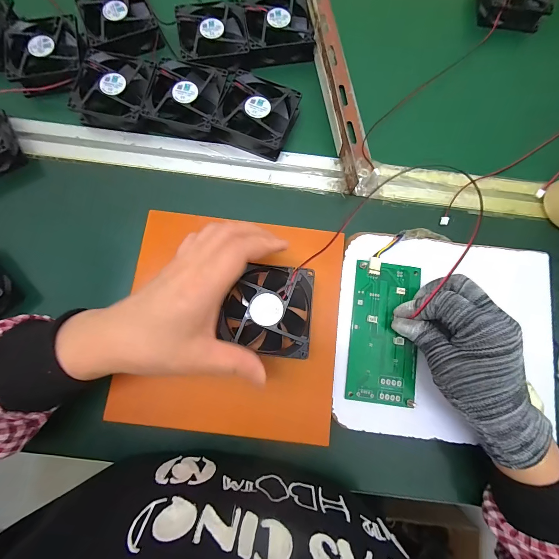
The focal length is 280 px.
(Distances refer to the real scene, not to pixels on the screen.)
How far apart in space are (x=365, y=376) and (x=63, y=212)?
42.1 centimetres

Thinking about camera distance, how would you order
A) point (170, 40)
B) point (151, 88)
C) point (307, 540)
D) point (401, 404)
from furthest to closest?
1. point (170, 40)
2. point (151, 88)
3. point (401, 404)
4. point (307, 540)

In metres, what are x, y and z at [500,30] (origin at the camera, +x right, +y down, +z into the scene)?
(0.296, -0.334, 0.380)

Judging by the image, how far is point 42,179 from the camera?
34.3cm

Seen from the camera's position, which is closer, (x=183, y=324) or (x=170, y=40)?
(x=183, y=324)

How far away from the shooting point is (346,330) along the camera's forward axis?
0.277m

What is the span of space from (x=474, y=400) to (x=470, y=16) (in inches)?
19.62

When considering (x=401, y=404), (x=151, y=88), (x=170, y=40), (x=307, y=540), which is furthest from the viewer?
(x=170, y=40)

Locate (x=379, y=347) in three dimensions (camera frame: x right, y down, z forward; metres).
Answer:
(0.096, 0.065, 0.273)

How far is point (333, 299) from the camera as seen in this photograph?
283 mm

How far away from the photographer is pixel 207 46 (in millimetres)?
330

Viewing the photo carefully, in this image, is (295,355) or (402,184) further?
(402,184)

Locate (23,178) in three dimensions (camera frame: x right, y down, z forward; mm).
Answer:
(-297, -117, 328)

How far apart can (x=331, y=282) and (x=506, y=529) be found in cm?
24.3

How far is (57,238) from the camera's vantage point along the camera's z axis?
1.241ft

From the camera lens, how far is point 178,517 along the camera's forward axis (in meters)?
0.185

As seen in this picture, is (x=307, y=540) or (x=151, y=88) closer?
(x=307, y=540)

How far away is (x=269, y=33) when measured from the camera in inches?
13.17

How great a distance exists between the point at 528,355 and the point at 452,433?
0.122 metres

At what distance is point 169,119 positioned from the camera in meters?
0.317

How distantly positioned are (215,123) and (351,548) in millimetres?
389

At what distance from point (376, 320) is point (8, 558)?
300 mm

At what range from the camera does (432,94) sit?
0.440 metres
